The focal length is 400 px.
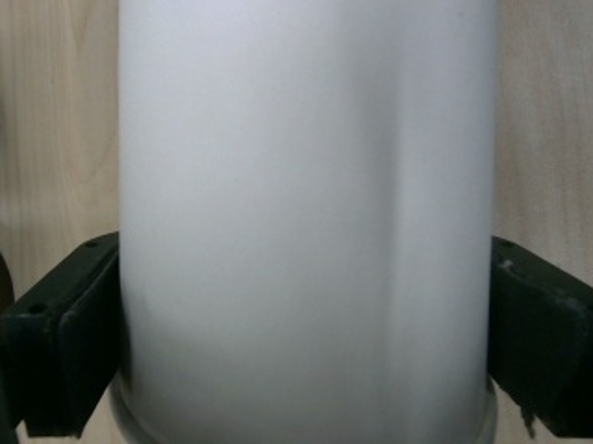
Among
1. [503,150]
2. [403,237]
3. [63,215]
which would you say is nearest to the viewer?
[403,237]

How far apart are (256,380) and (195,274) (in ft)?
0.064

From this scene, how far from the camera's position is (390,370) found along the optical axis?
2.65 inches

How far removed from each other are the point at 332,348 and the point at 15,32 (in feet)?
0.805

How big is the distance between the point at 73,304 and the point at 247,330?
1.20 inches

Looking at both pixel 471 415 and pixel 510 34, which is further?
pixel 510 34

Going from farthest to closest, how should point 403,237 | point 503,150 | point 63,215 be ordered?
point 63,215
point 503,150
point 403,237

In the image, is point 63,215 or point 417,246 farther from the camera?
point 63,215

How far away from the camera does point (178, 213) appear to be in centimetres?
6.2

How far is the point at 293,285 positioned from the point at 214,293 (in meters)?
0.013

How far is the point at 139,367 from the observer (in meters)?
0.073

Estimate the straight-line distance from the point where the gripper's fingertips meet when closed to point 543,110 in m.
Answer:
0.118

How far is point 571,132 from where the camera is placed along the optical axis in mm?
160

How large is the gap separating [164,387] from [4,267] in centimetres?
17.9

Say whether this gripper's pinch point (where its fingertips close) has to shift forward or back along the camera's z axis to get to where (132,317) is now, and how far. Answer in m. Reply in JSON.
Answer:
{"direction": "back", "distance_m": 0.041}

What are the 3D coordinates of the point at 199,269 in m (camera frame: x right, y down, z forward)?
(-0.015, 0.007, 0.062)

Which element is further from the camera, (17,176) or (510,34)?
(17,176)

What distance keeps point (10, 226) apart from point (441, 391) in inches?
8.58

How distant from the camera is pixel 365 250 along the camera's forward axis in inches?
2.44

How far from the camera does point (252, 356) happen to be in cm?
6.3

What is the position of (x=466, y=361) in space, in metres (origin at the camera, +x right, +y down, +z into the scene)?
(0.030, 0.025, 0.075)

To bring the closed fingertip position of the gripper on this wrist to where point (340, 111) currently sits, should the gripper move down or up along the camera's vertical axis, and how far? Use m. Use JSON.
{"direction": "up", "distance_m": 0.023}

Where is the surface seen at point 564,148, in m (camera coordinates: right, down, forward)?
(0.100, -0.028, 0.160)

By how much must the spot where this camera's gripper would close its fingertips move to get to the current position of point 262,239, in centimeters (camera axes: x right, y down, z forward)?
(-0.4, -0.5, -5.4)

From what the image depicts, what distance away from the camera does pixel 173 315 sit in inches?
2.59

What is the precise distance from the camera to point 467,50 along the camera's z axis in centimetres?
6.1

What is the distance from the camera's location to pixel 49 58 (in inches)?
7.87
